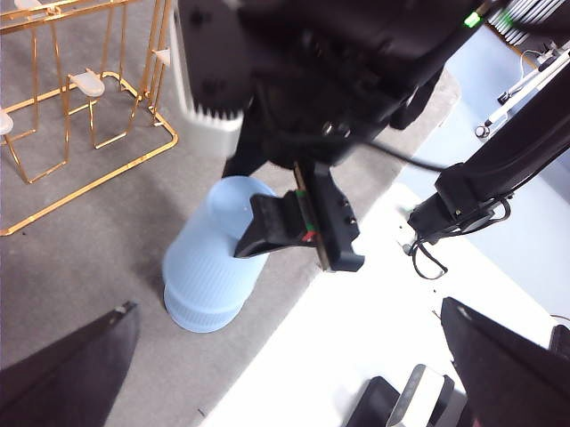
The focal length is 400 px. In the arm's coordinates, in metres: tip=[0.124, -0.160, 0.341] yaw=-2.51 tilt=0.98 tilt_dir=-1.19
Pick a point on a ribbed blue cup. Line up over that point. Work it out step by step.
Ribbed blue cup: pixel (208, 282)
Where the gripper would land: (170, 426)
Gap right in the picture ≈ 0.002 m
Gap up in the picture ≈ 0.096 m
Picture right, in the arm's axes = (cos(yaw), sin(yaw)) = (cos(-2.51), sin(-2.51)) = (-0.807, -0.590)
Picture up, in the arm's axes = (-sin(yaw), cos(yaw)) = (0.590, -0.807)
Move = gap right · picture right + gap up · picture up = 0.002 · (-0.807, -0.590) + 0.096 · (0.590, -0.807) = (0.055, -0.079) m
New position = tip + move = (0.124, -0.160) + (0.055, -0.079) = (0.179, -0.239) m
Distance to move = √(0.055² + (-0.079)²) = 0.096 m
Lined up before the move (within 0.02 m)? 0.096 ≥ 0.02, so no
